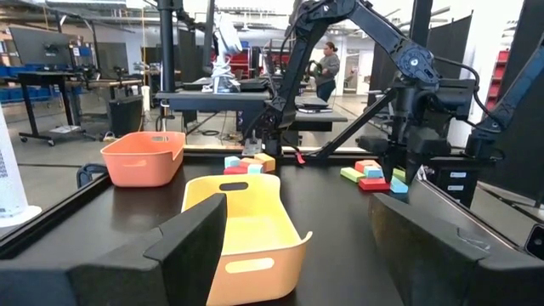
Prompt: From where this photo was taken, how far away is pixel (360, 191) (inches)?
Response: 23.9

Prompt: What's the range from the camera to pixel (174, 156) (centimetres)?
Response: 61.3

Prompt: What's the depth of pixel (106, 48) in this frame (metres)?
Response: 4.112

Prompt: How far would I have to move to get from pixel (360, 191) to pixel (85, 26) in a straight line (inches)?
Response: 193.9

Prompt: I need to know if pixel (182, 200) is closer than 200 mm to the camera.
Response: no

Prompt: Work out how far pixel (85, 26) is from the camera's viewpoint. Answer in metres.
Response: 4.003

